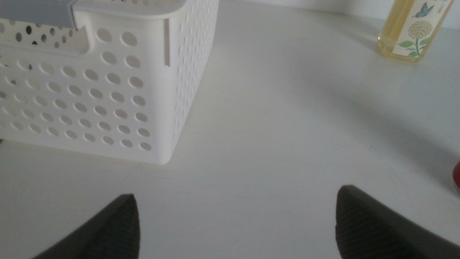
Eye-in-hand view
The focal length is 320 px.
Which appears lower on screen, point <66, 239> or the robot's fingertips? Point <66, 239>
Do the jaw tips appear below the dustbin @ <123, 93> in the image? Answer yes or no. Yes
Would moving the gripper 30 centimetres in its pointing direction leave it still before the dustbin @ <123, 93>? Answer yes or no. No
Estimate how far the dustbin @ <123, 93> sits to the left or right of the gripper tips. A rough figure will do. Left 8 centimetres
